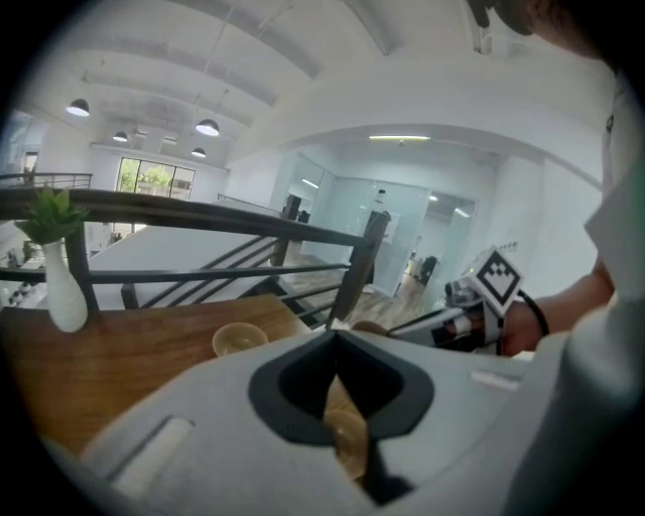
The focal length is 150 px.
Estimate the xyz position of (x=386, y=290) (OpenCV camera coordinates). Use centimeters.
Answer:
(122.5, 79.9, 324.0)

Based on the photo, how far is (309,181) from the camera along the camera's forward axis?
147.33 inches

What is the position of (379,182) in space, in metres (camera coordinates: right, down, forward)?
(1.121, -1.697, 3.290)

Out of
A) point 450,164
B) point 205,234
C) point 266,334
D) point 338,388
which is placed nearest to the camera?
point 338,388

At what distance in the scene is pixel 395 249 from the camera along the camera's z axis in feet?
10.26

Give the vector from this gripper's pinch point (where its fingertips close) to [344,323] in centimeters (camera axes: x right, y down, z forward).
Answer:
(12.8, 68.3, 144.9)

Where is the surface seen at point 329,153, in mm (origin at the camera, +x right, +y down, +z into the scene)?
(-68, -2683, 3582)

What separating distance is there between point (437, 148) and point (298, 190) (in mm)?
3344

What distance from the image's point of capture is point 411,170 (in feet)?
9.14

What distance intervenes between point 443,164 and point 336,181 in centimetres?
271.8

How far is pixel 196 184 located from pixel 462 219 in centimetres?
879.0

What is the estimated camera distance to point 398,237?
121.53 inches

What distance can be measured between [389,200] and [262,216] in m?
3.25

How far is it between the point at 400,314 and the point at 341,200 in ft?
10.21

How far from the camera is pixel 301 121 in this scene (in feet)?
6.42

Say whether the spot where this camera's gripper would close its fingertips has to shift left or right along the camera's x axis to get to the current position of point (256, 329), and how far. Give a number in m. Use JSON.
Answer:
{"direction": "left", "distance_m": 0.192}

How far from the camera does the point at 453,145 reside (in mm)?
2180

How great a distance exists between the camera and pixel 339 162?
12.741 feet

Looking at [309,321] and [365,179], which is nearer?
[309,321]

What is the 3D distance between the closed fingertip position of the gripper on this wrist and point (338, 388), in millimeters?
306

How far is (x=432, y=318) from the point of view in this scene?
0.17 m

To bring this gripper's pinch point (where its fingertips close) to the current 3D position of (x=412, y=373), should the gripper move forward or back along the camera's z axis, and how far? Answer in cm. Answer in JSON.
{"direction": "back", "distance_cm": 5.2}

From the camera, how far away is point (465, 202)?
2.50m

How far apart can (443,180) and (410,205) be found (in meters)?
0.85

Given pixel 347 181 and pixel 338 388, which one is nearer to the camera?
pixel 338 388

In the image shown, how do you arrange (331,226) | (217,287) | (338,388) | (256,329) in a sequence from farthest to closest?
1. (331,226)
2. (217,287)
3. (256,329)
4. (338,388)

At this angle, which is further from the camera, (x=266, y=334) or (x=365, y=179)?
(x=365, y=179)
